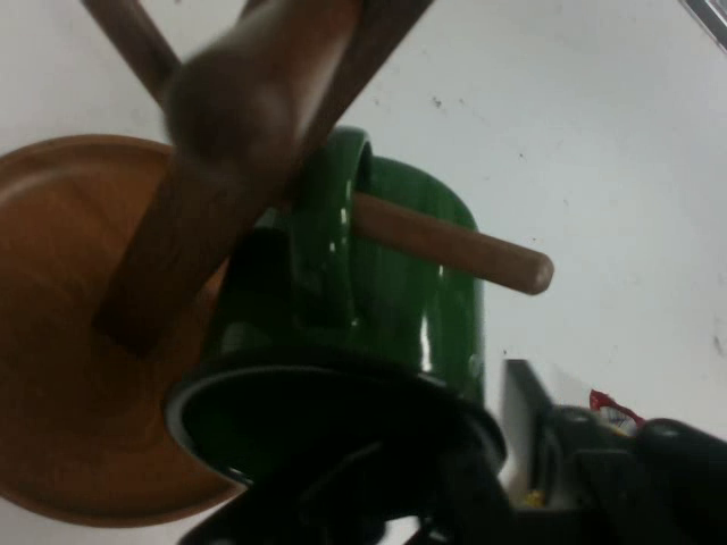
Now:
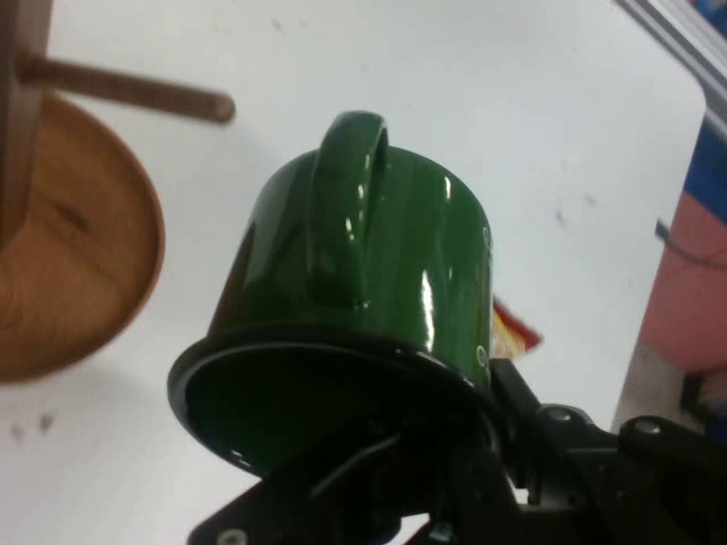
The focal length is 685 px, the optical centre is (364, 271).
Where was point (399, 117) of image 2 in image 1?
[555, 216]
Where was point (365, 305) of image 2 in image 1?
moved
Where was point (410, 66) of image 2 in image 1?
[567, 160]
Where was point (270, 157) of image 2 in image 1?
hidden
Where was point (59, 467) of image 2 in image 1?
out of view
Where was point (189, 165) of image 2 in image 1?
hidden
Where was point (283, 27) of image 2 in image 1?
[443, 109]
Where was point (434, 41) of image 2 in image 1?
[592, 134]
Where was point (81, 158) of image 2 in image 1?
hidden
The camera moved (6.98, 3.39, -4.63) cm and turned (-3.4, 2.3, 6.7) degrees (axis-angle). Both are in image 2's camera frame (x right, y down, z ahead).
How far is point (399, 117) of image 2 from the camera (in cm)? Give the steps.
Same point in image 1: (555, 216)
Lens distortion: small
Corrected for the turn = (555, 216) rotated by (3.4, -2.3, -6.7) degrees = (517, 155)
Disparity in x = 517 - 399 = 118 px
Pixels from centre = 517 - 364 = 153 px
Depth = (focal length * move right - pixels from centre * move ahead) / disparity = (685 * 6.98 - 153 * (-4.63)) / 118 = (4781.3 - (-708.39)) / 118 = 5489.69 / 118 = 46.5 cm
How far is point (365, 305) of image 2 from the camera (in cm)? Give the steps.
Same point in image 1: it moved, so can't triangulate
Depth by eye ≈ 13.4 cm
